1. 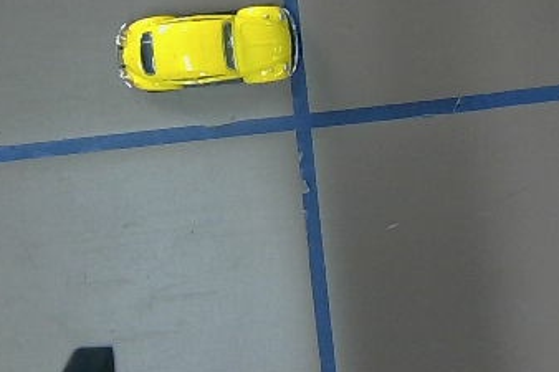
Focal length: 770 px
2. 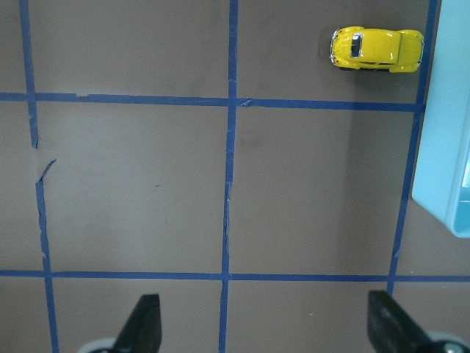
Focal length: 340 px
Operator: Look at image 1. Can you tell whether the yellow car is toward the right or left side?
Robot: left
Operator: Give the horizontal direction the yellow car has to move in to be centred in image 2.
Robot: left
